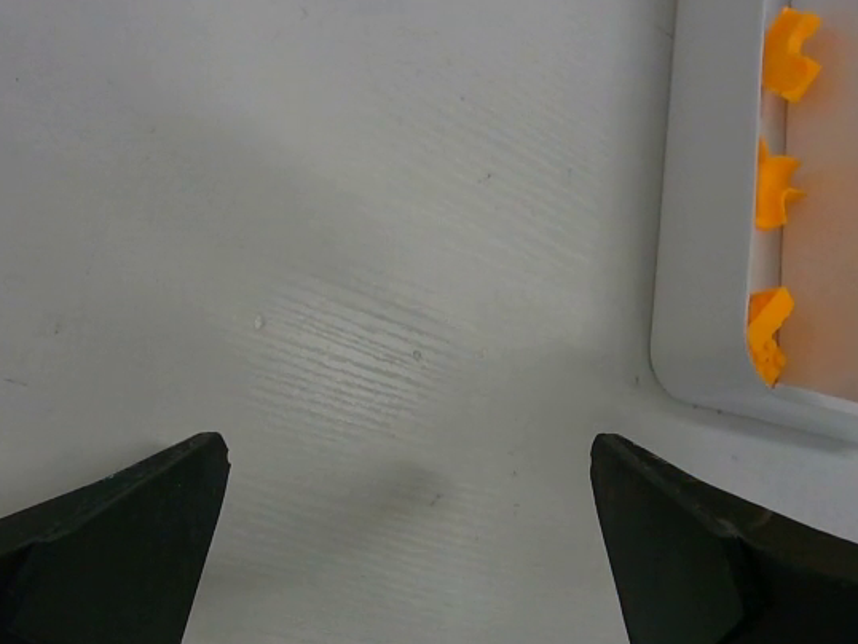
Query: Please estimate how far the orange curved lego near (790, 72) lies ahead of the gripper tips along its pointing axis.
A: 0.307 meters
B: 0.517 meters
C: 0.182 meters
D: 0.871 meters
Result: C
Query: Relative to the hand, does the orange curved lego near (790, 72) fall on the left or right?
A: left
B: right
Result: B
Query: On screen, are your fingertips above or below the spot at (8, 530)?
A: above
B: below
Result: A
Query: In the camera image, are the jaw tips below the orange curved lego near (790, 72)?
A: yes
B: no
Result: A
